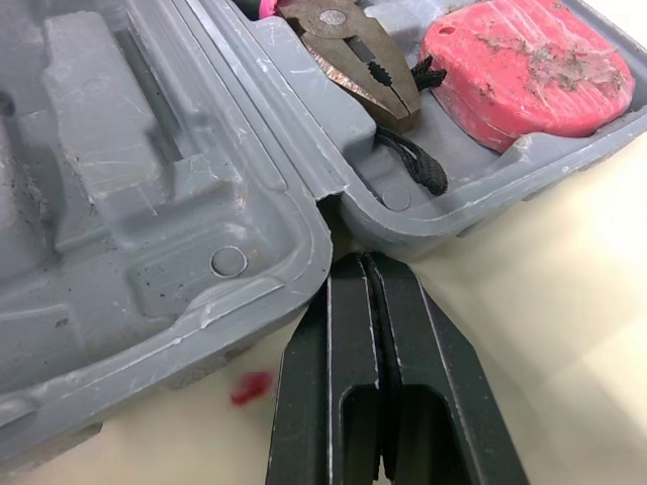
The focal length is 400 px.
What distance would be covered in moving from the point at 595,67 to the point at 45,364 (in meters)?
0.158

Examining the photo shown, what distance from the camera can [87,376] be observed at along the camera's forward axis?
61 mm

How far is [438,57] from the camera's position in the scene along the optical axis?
0.118 meters

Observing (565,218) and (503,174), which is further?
(565,218)

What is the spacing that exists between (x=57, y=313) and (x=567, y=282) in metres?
0.128

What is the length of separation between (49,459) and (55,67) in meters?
0.089

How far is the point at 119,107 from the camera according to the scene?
0.095 metres

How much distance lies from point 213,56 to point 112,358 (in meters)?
0.081

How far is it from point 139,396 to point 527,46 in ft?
0.437

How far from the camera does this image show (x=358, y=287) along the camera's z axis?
0.266 ft

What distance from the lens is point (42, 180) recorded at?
95 mm

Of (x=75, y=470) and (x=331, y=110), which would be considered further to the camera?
(x=331, y=110)

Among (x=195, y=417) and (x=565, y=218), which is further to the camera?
(x=565, y=218)

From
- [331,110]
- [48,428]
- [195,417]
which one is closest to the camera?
[48,428]

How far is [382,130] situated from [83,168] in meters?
0.070

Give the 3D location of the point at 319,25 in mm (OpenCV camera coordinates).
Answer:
(-1, -65, 119)

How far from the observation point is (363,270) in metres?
0.088

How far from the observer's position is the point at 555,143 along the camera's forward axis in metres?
0.102

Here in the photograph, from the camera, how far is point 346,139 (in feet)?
0.321

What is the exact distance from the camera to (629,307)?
11.2cm

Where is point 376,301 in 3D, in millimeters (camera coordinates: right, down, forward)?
(11, 12, 80)

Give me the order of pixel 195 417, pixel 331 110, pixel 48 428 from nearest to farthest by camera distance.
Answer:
1. pixel 48 428
2. pixel 195 417
3. pixel 331 110

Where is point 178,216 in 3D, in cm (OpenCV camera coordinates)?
(-3.5, -0.6, 9.5)
